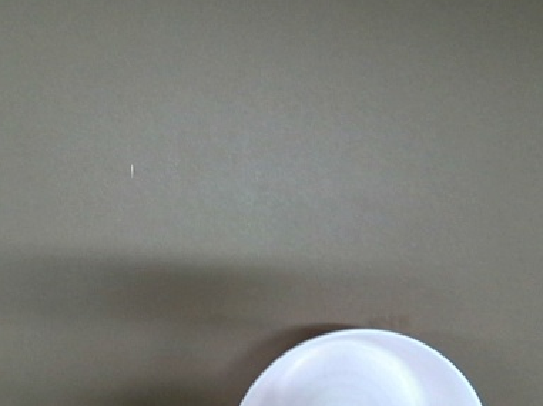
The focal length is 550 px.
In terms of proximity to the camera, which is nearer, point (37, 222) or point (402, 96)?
point (37, 222)

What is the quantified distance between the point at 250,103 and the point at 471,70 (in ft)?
0.37

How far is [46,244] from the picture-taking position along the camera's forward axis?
10.64 inches

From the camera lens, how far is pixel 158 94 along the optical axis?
279mm

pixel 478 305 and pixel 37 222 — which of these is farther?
pixel 478 305

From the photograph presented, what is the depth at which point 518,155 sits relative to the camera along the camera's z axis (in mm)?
296

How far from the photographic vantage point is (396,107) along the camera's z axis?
0.953 feet

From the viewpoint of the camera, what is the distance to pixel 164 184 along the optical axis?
0.28 metres

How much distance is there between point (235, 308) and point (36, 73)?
0.506 ft

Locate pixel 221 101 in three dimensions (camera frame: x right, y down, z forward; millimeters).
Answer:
(-25, -50, 282)

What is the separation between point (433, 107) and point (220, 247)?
0.426 ft

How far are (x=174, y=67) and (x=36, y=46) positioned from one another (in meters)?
0.07

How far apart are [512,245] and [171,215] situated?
17.6 cm

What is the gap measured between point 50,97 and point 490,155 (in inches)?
8.85

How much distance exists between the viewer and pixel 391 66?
291 mm

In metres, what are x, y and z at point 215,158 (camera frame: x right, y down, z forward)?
(-0.028, -0.022, 0.281)

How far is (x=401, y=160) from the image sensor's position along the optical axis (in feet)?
0.95

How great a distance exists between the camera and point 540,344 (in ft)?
0.96

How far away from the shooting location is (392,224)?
28.8 centimetres

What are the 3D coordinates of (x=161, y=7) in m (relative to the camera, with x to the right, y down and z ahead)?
(-0.055, -0.096, 0.280)
